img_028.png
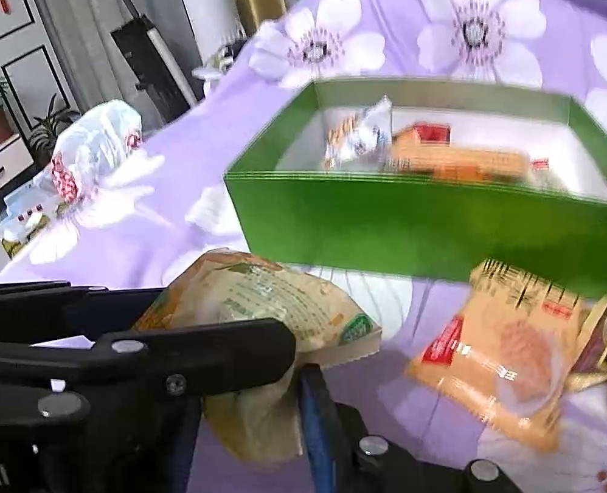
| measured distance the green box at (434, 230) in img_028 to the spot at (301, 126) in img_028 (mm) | 187 |
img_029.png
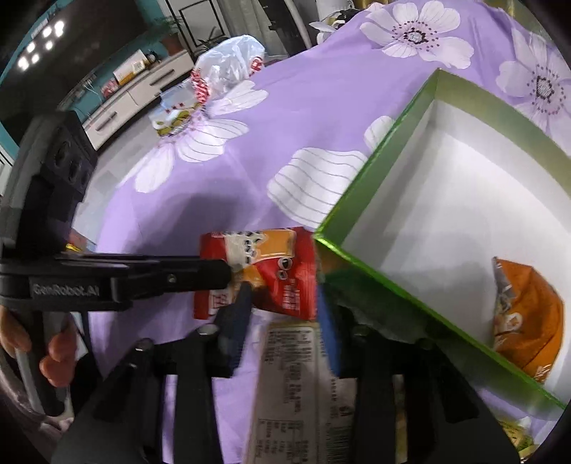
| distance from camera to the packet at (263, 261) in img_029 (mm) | 127 |
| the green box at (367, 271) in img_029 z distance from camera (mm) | 64 |
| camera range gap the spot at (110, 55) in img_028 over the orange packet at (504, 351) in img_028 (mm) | 1452 |
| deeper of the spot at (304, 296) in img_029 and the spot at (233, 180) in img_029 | spot at (233, 180) in img_029 |
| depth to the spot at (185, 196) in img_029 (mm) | 186 |
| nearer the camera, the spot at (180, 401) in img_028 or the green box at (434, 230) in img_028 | spot at (180, 401) in img_028 |
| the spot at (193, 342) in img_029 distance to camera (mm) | 68 |
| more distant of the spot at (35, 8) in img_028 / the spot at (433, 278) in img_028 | spot at (35, 8) in img_028 |
